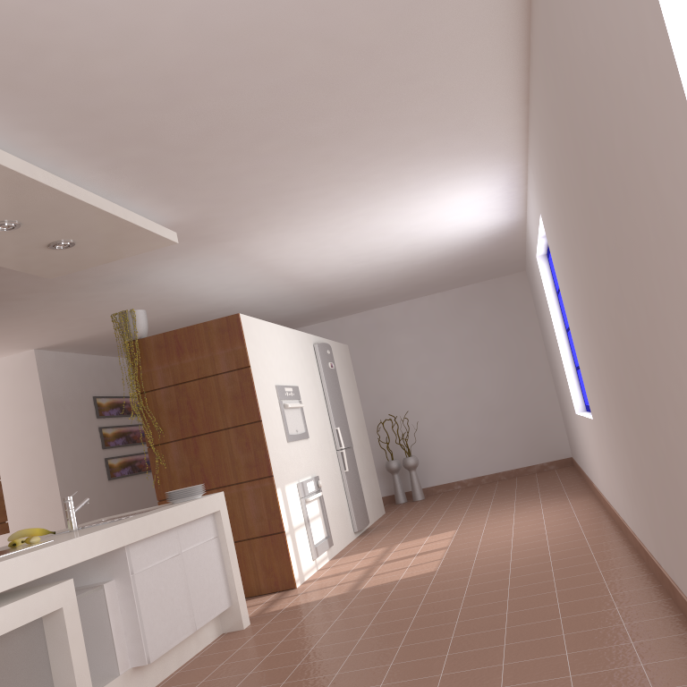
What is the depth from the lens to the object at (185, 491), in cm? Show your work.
Edges: (166, 495), (205, 488)
True size across the view ≈ 23.3 cm
Apparent size = √((205 − 166)² + (495 − 488)²) = 40 px
Focal length ≈ 790 px
Distance = focal length × true size ÷ apparent size = 790 × 23.3 ÷ 40 = 460.2 cm
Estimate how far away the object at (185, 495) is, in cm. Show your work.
Edges: (166, 498), (205, 490)
True size across the view ≈ 23.3 cm
Apparent size = √((205 − 166)² + (498 − 490)²) = 40 px
Distance = focal length × true size ÷ apparent size = 790 × 23.3 ÷ 40 = 460.2 cm
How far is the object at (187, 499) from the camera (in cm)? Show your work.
Edges: (167, 501), (202, 497)
True size across the view ≈ 20.8 cm
Apparent size = √((202 − 167)² + (501 − 497)²) = 35 px
Distance = focal length × true size ÷ apparent size = 790 × 20.8 ÷ 35 = 469.5 cm
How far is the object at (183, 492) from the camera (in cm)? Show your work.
Edges: (166, 498), (205, 489)
True size across the view ≈ 23.5 cm
Apparent size = √((205 − 166)² + (498 − 489)²) = 40 px
Distance = focal length × true size ÷ apparent size = 790 × 23.5 ÷ 40 = 464.1 cm
